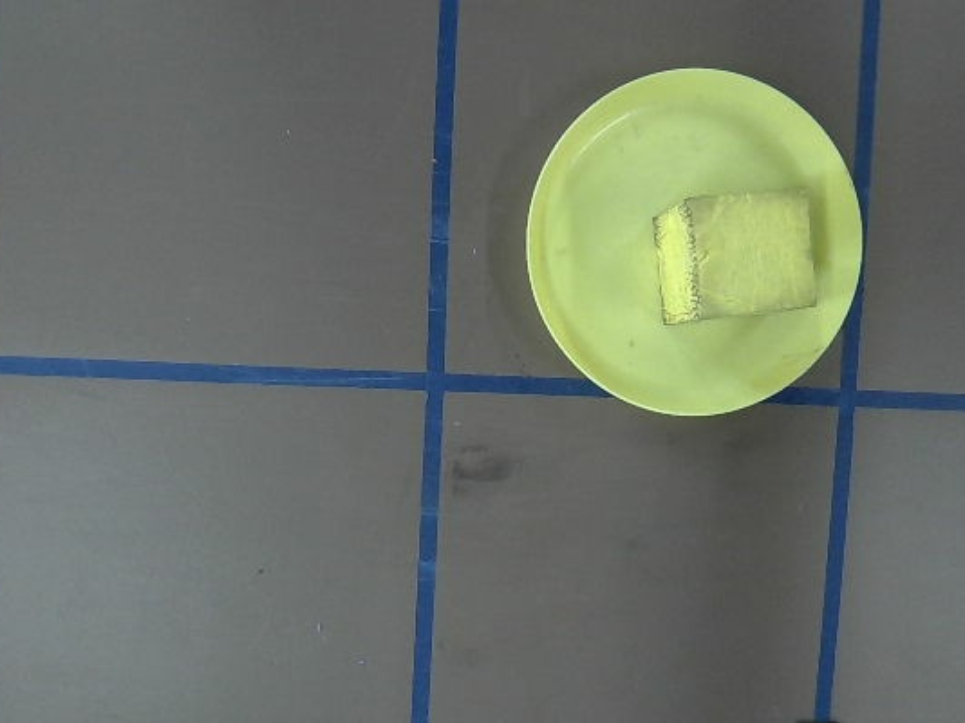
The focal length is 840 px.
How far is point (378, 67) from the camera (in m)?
0.45
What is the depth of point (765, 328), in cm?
46.9
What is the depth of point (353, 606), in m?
0.47
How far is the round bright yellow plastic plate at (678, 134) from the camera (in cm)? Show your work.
Actual span ~ 18.3 cm
Edge pixels: (573, 362), (813, 122)
Span in the image = sqrt((813 - 573)**2 + (362 - 122)**2) = 339 px
Depth = focal length * actual span / span in the image = 840 * 18.3 / 339 = 45.3 cm
